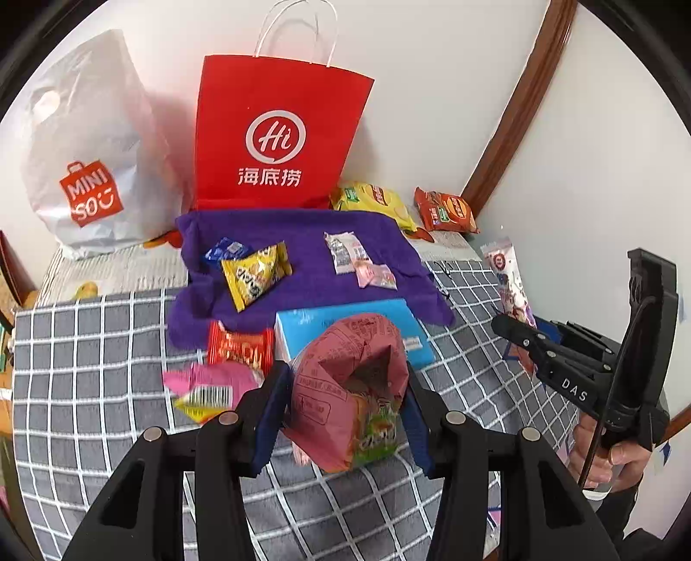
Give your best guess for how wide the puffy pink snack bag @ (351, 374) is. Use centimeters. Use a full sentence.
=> Side to side, the width of the puffy pink snack bag @ (351, 374) is about 4.2 centimeters.
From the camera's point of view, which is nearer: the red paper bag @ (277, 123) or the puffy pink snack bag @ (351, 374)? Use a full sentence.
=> When the red paper bag @ (277, 123) and the puffy pink snack bag @ (351, 374) are compared by distance to the camera, the closer is the puffy pink snack bag.
